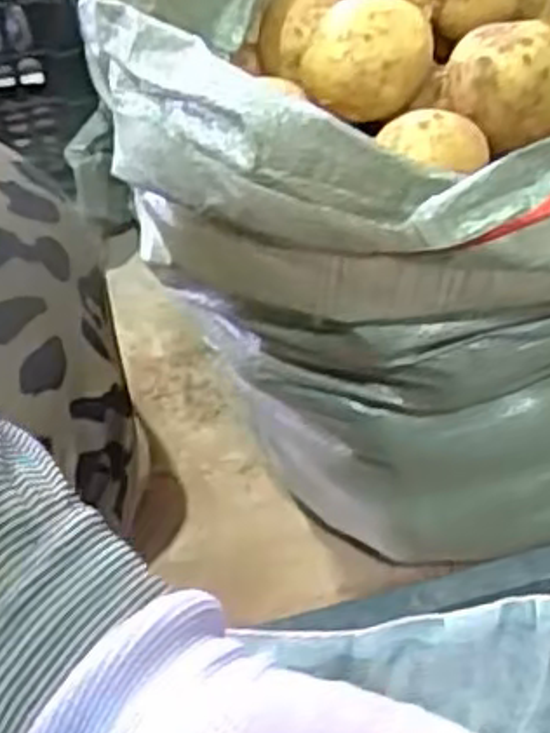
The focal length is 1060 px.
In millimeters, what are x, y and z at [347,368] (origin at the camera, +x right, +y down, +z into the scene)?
(35, 1, 515)

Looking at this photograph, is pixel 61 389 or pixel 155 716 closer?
pixel 155 716

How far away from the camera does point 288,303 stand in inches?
17.87

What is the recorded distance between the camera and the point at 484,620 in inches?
17.02

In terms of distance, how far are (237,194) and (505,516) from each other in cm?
30.0

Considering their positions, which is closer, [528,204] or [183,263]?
[528,204]

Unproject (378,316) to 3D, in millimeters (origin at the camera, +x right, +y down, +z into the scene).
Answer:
(44, -21, 448)

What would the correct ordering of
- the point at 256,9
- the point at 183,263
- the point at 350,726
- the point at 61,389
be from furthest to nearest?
1. the point at 256,9
2. the point at 183,263
3. the point at 61,389
4. the point at 350,726

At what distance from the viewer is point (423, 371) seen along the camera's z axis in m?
0.491

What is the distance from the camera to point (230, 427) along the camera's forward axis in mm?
848

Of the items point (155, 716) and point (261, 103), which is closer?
point (155, 716)

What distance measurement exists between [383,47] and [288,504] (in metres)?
0.397

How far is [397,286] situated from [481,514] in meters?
0.228

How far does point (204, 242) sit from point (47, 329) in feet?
0.344

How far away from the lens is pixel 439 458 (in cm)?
56.6

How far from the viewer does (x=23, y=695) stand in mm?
238

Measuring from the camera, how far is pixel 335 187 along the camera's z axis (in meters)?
0.399

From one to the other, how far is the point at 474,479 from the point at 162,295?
46.5 centimetres

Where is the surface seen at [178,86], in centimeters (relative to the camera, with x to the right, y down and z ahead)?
(-3.8, -11.0, 42.5)

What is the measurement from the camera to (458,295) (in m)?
0.431

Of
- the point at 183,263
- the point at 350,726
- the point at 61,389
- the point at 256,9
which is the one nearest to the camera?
the point at 350,726

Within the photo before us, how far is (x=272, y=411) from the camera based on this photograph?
2.041ft

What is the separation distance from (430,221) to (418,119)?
122 millimetres
